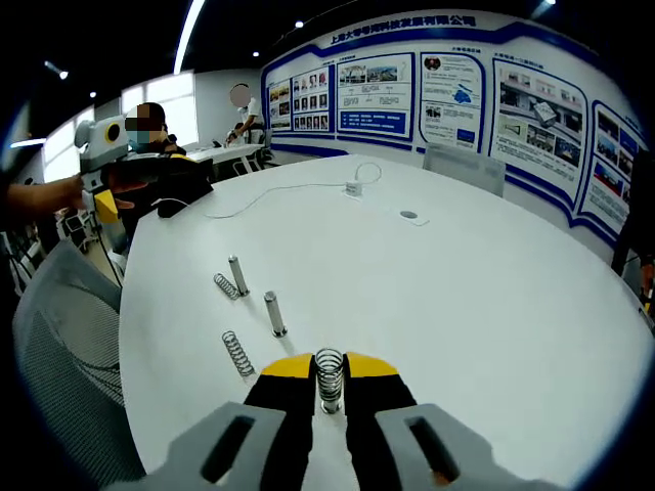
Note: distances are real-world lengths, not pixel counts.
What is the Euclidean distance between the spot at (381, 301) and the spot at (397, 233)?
approx 18.2 cm

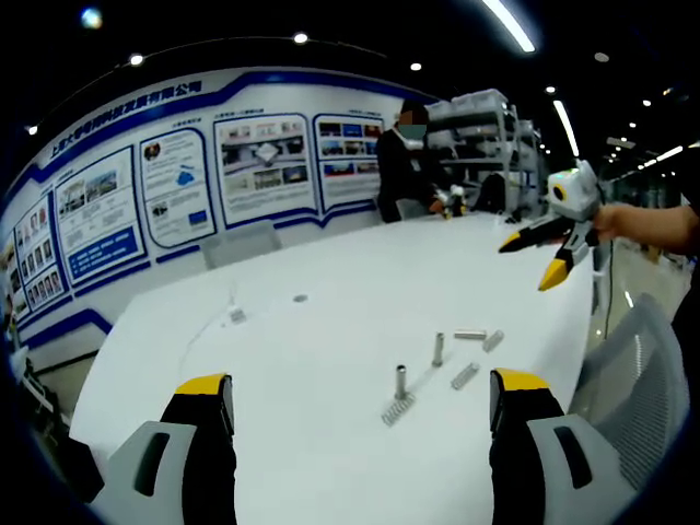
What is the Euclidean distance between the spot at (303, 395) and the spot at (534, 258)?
approx 83.7 cm

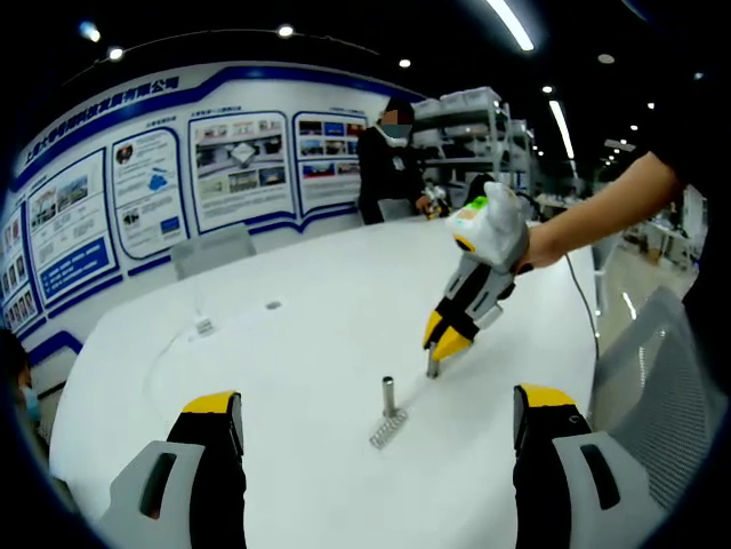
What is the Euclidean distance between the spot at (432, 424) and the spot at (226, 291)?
approx 65.7 cm

